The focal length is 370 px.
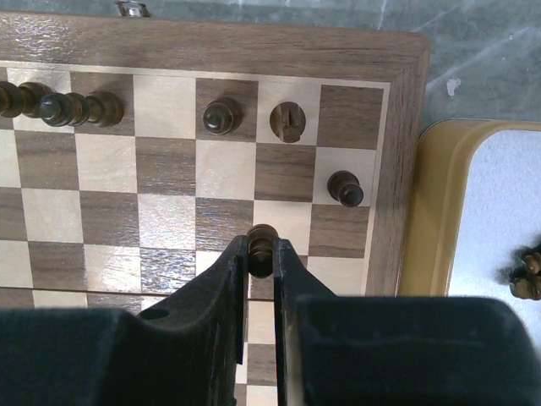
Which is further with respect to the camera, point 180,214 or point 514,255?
point 514,255

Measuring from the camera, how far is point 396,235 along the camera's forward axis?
0.197 m

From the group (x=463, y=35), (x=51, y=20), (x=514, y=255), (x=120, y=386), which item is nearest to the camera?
(x=120, y=386)

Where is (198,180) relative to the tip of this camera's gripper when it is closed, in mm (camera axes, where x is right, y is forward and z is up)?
(-35, 42, 30)

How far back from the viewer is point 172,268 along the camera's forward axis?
0.671ft

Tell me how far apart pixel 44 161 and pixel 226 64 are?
10.7 cm

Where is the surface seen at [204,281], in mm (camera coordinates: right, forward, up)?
(-18, 100, -21)

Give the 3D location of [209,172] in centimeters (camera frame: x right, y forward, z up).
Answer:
(-3.2, 19.1, 1.6)

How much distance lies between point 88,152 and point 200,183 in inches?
2.33

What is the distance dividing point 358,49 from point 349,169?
5.8cm

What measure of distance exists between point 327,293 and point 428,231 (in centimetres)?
11.7

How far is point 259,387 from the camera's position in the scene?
225 millimetres

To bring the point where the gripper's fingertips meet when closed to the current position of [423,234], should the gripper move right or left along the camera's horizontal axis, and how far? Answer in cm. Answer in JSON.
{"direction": "right", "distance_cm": 8.3}

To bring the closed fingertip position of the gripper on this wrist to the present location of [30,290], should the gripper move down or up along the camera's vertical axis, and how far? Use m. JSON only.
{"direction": "down", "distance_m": 0.032}

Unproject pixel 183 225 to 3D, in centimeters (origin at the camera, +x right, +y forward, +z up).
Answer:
(-4.7, 19.8, -1.2)

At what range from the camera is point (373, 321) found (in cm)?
3.4

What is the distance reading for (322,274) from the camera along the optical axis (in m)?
0.204

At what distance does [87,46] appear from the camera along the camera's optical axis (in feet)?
0.577

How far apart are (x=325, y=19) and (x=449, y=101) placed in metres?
0.083

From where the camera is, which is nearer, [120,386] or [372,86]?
[120,386]

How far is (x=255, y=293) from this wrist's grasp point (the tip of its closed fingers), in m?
0.068

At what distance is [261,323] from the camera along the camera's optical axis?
213 mm

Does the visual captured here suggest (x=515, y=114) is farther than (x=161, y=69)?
Yes

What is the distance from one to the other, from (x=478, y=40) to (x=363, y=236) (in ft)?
0.407

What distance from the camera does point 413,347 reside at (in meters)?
0.032

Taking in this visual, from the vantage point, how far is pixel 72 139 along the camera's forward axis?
18.7cm

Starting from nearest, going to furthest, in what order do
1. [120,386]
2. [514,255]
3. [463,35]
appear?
[120,386], [463,35], [514,255]
